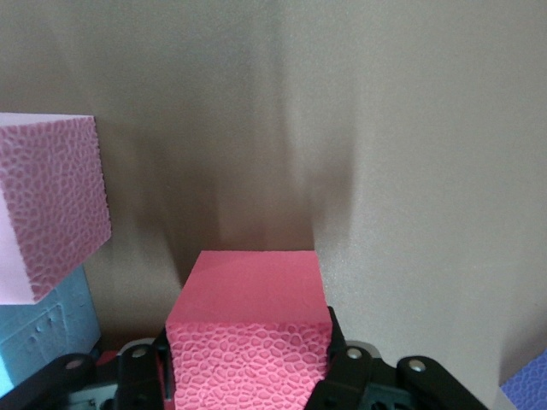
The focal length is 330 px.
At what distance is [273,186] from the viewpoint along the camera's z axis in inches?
6.33

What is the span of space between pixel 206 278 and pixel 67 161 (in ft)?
0.24

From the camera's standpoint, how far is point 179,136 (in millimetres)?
152

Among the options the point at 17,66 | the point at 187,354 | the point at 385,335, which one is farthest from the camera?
the point at 385,335

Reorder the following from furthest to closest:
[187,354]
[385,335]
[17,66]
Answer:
[385,335]
[17,66]
[187,354]

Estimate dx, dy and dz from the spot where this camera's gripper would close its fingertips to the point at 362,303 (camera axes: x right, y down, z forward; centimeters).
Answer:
(5.9, -0.9, 2.0)

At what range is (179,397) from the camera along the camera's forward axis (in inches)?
4.93

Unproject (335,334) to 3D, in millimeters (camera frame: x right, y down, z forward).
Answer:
(23, 49, 129)

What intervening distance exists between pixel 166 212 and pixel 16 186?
66 millimetres

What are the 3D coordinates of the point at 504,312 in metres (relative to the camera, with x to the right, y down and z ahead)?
(0.131, 0.060, 0.189)

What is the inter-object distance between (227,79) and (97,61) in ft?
0.18

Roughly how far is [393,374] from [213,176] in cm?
11.0

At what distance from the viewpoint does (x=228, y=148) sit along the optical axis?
15.4cm

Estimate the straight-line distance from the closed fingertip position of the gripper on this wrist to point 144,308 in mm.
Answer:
65

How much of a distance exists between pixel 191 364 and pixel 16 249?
70 millimetres

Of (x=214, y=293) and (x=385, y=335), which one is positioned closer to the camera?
(x=214, y=293)

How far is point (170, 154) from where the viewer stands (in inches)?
6.08

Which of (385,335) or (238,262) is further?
(385,335)

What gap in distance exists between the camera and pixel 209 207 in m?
0.16

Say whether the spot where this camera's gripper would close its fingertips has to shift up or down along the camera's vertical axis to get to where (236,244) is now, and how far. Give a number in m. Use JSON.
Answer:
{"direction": "up", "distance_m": 0.044}

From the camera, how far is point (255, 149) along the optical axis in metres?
0.15

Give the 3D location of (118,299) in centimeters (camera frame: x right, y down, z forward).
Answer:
(-8.6, 4.9, 17.9)

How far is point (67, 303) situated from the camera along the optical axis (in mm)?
159

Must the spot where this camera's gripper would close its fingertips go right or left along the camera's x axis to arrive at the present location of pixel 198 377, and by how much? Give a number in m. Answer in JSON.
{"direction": "left", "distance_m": 0.019}

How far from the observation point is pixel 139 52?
0.460 ft

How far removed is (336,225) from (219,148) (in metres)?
0.07

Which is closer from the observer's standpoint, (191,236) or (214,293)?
(214,293)
